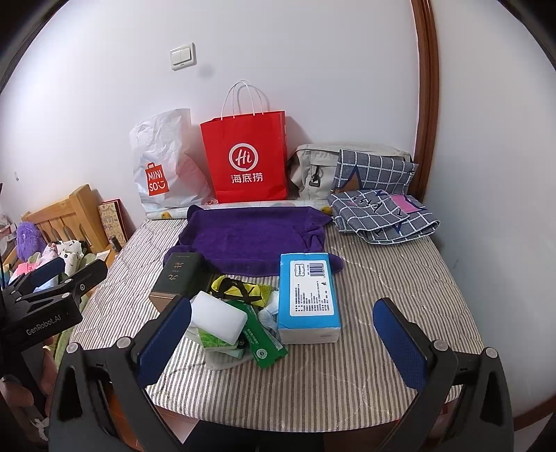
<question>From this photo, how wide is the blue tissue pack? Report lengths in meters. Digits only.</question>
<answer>0.087</answer>
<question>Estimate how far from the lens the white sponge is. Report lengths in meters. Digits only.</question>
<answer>0.275</answer>
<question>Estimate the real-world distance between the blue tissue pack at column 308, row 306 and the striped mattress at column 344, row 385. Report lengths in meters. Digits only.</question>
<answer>0.138</answer>
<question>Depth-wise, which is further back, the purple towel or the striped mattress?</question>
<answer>purple towel</answer>
